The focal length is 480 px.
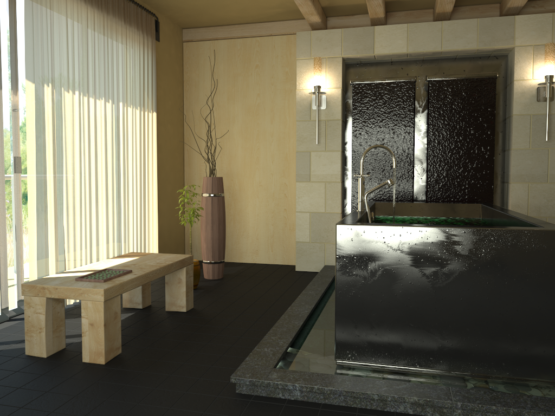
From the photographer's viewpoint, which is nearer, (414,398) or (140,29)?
(414,398)

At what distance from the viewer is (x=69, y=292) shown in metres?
2.55

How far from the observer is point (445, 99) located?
4.53 meters

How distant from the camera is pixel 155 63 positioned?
482 cm

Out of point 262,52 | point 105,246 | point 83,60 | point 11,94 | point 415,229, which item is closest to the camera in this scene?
point 415,229

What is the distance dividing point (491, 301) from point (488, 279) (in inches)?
4.1

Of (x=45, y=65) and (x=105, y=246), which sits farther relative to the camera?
(x=105, y=246)

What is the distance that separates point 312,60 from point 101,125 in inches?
84.0

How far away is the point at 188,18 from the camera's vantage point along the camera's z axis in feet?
16.8

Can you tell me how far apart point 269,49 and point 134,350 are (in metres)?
3.61

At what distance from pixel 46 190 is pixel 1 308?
84 cm

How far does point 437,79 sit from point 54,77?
3291mm

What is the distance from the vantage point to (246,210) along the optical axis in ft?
17.7

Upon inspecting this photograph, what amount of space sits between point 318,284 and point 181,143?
8.10ft

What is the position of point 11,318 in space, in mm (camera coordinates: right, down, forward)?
(-1841, 818, 3329)

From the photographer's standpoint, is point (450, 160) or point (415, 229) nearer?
point (415, 229)

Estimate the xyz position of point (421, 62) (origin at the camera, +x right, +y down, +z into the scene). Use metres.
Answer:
(1.45, -1.39, 4.83)

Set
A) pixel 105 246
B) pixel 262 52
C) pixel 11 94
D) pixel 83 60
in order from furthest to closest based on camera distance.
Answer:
pixel 262 52
pixel 105 246
pixel 83 60
pixel 11 94

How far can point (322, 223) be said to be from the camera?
15.9 ft

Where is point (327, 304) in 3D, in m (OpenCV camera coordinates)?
(0.38, 0.79, 3.64)

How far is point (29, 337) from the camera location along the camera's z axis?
104 inches

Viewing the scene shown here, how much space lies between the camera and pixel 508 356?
2.25m

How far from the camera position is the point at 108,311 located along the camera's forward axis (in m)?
2.55
